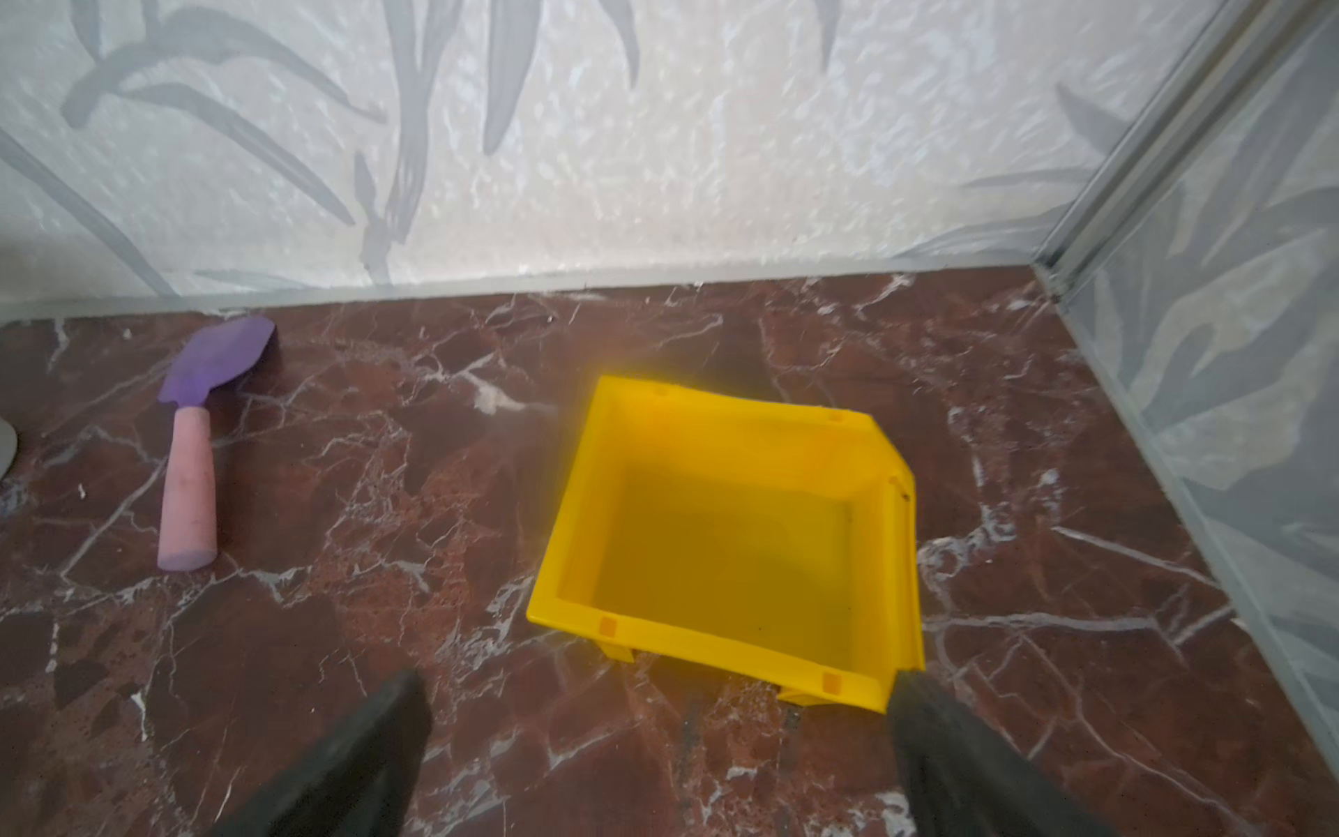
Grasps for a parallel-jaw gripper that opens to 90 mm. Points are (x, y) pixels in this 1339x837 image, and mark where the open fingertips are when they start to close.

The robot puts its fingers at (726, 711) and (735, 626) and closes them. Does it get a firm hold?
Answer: Yes

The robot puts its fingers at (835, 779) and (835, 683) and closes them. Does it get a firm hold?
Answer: No

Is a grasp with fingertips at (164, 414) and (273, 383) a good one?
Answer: Yes

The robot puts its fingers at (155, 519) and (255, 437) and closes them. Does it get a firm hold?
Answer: Yes

